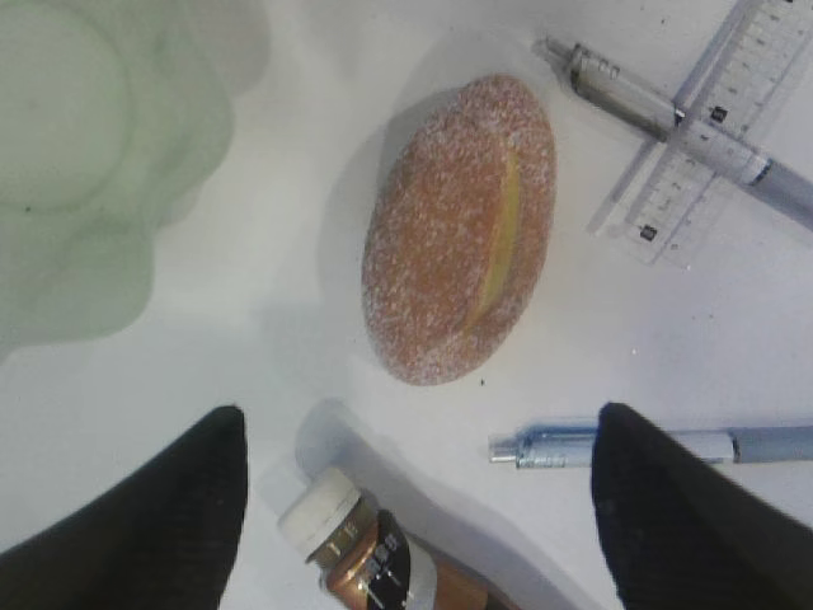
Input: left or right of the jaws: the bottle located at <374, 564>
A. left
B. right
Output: A
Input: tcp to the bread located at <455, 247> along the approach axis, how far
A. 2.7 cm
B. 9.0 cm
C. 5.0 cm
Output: B
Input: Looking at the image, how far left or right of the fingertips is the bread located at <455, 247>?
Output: right by 1.3 cm
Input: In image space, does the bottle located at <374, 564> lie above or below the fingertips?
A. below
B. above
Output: A
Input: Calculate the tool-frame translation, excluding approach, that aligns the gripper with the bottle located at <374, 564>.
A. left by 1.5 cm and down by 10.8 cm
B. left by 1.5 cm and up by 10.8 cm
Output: A
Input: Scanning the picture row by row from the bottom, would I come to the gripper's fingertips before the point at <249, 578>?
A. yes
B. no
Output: B
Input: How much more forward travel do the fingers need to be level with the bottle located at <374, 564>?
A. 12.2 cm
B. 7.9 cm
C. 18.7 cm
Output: B
